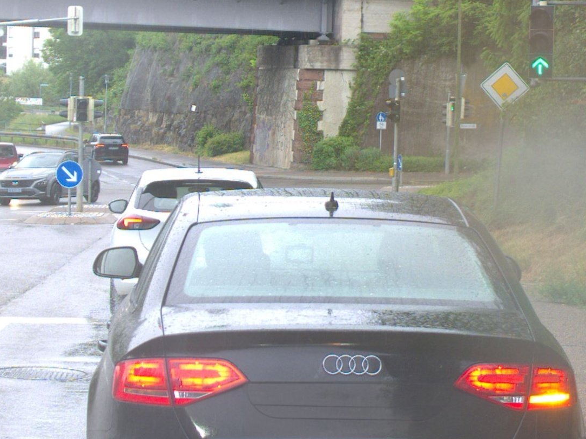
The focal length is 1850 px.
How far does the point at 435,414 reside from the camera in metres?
5.79

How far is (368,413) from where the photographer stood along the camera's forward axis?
5783 millimetres

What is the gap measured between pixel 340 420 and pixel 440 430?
1.05ft

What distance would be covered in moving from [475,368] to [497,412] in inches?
6.4

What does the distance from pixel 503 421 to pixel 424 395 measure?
25 cm

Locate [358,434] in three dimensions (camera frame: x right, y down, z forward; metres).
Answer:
(0.21, 0.67, 5.84)

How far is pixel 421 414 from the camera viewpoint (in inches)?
228

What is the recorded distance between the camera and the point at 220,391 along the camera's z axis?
5840 mm

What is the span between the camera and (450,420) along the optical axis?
573 cm

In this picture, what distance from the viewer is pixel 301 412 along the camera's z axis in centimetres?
587

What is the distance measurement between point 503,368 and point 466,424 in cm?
21

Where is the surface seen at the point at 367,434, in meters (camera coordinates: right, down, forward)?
(0.23, 0.67, 5.79)

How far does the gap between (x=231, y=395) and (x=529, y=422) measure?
95 centimetres

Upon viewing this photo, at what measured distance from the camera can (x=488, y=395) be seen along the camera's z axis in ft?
19.2

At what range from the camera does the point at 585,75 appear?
26870mm

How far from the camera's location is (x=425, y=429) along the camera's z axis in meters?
5.82

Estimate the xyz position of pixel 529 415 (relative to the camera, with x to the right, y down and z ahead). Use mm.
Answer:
(741, 610, 5832)

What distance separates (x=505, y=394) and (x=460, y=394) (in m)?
0.24
